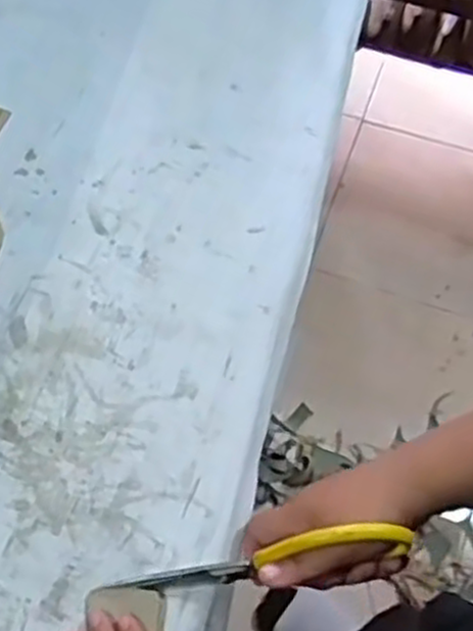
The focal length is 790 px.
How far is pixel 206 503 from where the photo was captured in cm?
59.5

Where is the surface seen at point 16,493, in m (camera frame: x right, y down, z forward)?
(-0.169, 0.138, 0.593)

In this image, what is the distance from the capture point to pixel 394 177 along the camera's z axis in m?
1.768

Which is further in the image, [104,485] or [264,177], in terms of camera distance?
[264,177]

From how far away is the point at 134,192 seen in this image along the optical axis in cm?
74.1

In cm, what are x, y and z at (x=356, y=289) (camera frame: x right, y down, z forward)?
(23.0, -4.8, 158.3)

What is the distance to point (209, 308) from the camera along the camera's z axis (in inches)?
26.80

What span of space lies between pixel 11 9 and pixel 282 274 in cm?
43.5

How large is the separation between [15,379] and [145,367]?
107mm

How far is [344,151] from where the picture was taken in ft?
5.880

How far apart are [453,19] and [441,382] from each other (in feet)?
2.118

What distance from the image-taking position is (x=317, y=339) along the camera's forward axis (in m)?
1.524

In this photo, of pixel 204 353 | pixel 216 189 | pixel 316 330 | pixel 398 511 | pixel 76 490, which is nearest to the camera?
pixel 398 511

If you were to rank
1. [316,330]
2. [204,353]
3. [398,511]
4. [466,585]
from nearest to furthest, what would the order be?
[398,511] < [204,353] < [466,585] < [316,330]

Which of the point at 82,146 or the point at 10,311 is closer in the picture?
the point at 10,311

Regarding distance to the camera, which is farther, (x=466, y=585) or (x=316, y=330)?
(x=316, y=330)

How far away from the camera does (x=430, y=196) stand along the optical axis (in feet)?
5.745

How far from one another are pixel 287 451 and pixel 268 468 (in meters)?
0.048

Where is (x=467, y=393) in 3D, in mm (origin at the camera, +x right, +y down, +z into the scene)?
(433, 151, 1541)

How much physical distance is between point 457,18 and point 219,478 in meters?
1.133

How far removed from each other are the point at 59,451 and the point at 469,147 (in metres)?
1.457

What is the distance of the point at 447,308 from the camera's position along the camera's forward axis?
161.1 cm

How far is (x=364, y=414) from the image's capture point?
1490 mm
